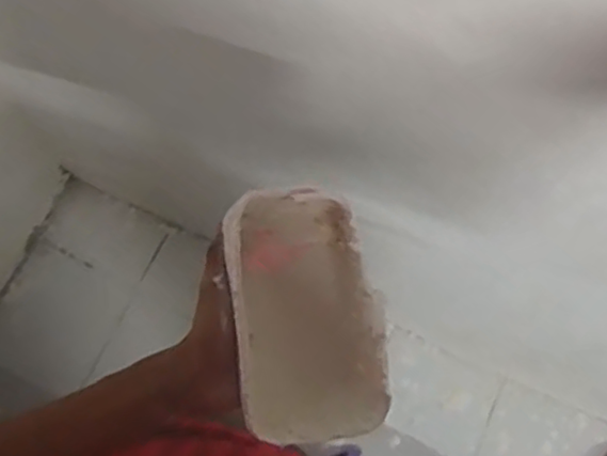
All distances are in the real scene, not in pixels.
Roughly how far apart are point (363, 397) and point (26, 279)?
1.25 metres

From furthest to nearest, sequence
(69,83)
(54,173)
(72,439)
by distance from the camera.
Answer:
(54,173) → (69,83) → (72,439)

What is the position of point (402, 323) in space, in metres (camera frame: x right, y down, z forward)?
(0.238, 0.226, 1.639)

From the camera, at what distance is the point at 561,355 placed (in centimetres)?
146.2

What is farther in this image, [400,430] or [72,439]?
[400,430]

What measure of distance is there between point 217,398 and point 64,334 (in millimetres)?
1186

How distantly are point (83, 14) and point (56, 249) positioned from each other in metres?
0.65

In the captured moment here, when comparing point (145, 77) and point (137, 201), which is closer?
point (145, 77)

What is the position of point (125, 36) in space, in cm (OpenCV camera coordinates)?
(-31.4, -33.8, 121.0)

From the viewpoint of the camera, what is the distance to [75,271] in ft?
5.31

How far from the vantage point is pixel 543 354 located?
1481mm

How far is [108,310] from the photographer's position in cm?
163.2

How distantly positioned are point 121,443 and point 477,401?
1154 mm

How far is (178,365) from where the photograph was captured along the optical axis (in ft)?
1.76

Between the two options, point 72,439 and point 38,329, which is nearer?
point 72,439

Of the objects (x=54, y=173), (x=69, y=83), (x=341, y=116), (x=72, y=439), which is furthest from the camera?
(x=54, y=173)

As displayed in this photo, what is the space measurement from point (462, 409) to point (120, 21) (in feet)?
3.54

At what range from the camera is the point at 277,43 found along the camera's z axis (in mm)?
637

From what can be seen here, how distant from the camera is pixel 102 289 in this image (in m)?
1.63

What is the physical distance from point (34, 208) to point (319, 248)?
1.14 m

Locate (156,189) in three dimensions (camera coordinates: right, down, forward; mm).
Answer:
(-340, -90, 1596)

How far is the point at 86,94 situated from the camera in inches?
52.32

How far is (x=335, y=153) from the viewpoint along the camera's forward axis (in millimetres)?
762
